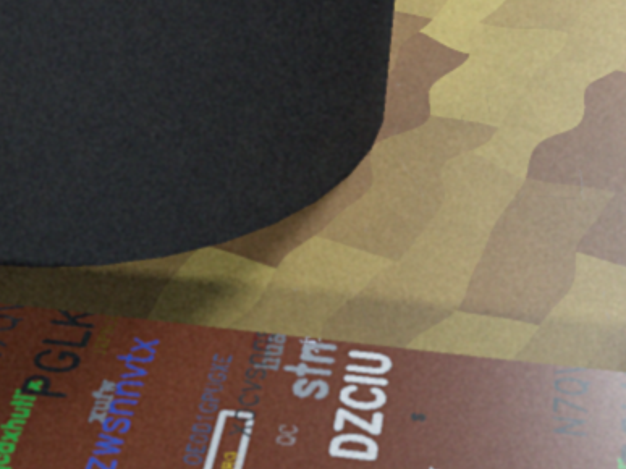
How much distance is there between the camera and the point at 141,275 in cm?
45.7

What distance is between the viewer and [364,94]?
19.41 inches

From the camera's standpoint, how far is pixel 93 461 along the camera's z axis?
36.5cm

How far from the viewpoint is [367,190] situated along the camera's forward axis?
495mm

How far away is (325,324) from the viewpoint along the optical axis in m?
0.442
